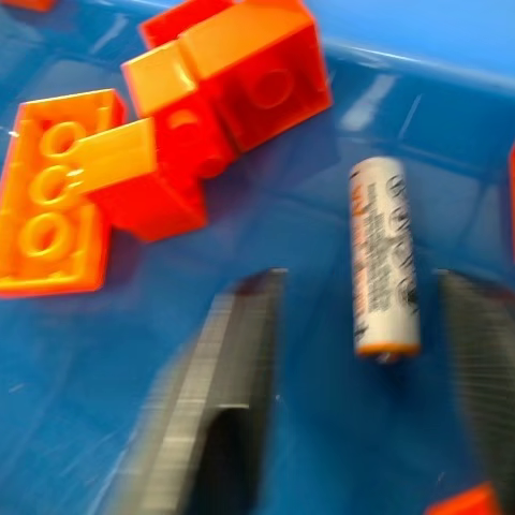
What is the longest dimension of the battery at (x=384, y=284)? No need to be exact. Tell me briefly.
Around 5 centimetres long.

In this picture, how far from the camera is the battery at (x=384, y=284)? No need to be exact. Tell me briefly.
Roughly 10 centimetres from the viewpoint.

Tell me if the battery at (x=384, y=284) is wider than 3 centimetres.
Nope.

